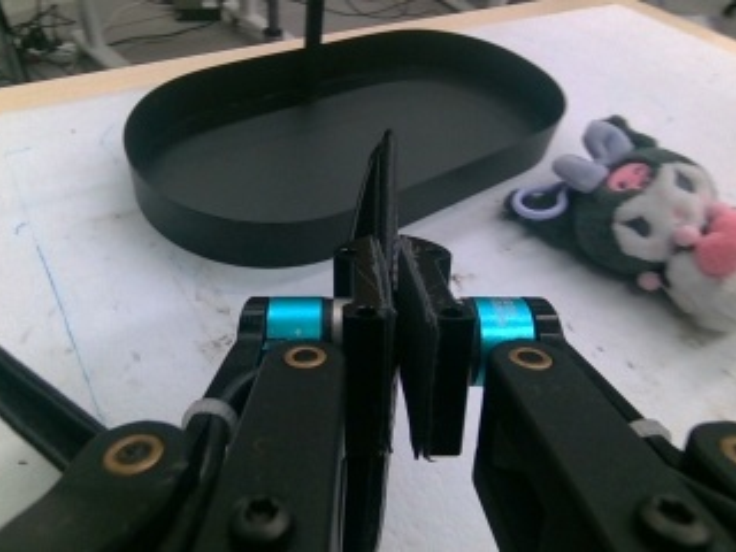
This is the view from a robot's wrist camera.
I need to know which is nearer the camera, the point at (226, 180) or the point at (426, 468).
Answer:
The point at (426, 468).
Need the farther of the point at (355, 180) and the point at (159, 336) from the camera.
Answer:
The point at (355, 180).
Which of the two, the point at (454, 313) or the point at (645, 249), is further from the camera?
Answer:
The point at (645, 249).
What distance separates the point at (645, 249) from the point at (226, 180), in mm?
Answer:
About 223 mm.
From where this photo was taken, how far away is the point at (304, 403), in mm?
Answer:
About 64 mm.
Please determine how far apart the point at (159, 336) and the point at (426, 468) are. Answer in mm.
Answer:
About 123 mm.
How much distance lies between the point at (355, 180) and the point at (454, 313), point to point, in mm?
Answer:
About 228 mm.
